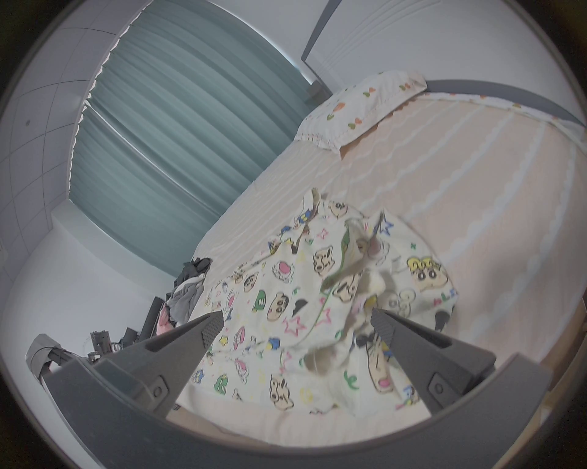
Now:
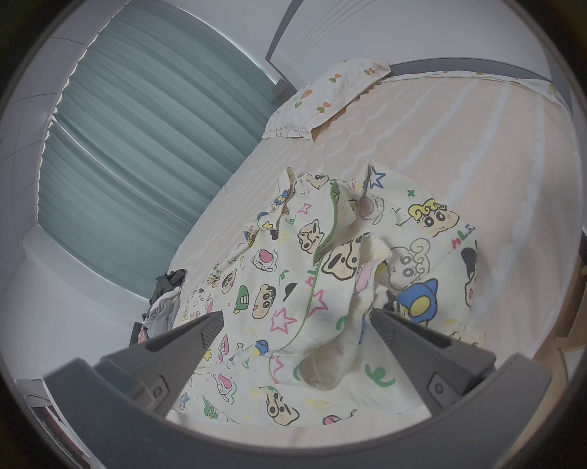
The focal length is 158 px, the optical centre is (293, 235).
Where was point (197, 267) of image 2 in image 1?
[222, 259]
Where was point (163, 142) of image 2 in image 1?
[198, 133]
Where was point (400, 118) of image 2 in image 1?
[426, 152]
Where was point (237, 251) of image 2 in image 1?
[260, 257]
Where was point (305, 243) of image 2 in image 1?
[318, 265]
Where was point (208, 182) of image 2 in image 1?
[238, 175]
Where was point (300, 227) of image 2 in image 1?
[316, 250]
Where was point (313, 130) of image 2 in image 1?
[342, 148]
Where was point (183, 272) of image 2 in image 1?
[209, 261]
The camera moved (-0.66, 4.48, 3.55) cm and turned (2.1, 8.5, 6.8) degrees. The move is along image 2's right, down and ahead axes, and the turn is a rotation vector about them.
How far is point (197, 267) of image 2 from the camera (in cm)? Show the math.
Same point in image 1: (222, 259)
Lens distortion: too large to triangulate
Estimated depth ≈ 55.2 cm
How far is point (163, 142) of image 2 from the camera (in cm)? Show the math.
Same point in image 1: (198, 133)
Lens distortion: too large to triangulate
Estimated depth ≈ 104.7 cm
